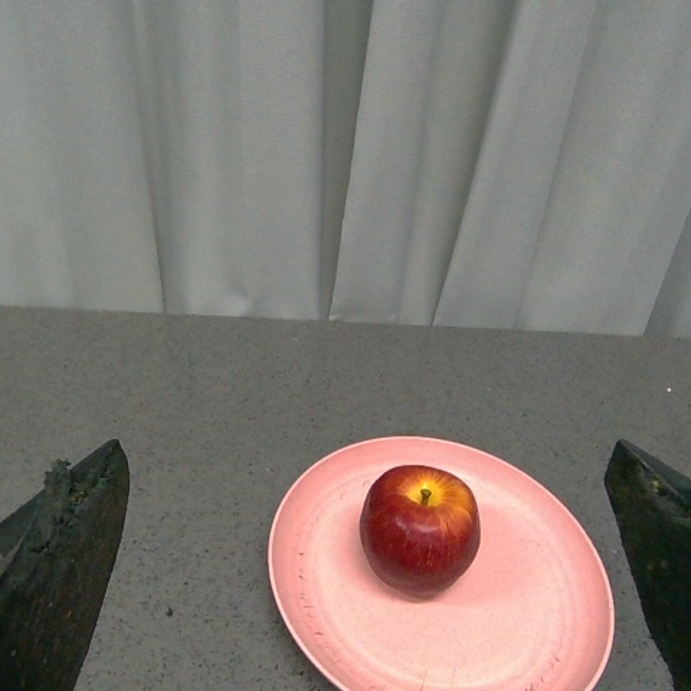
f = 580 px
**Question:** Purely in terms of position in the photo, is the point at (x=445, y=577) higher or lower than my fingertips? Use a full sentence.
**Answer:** In the photo, the point at (x=445, y=577) appears lower than the fingertips.

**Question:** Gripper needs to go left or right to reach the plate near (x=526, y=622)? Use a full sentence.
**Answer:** Compared with the jaws, the plate near (x=526, y=622) is off to the right.

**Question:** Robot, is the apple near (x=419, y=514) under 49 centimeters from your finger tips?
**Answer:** Yes.

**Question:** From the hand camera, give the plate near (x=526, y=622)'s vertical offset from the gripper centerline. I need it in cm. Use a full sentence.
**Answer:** The up/down offset of the plate near (x=526, y=622) from the tool axis, in the gripper's own frame, is 27.4 centimeters down.

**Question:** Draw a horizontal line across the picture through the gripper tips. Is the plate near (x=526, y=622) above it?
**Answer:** No.

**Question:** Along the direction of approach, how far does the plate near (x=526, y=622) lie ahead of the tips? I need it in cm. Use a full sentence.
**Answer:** Counting only the direction the gripper points, the plate near (x=526, y=622) is ahead of the jaw tips by 15.8 centimeters.

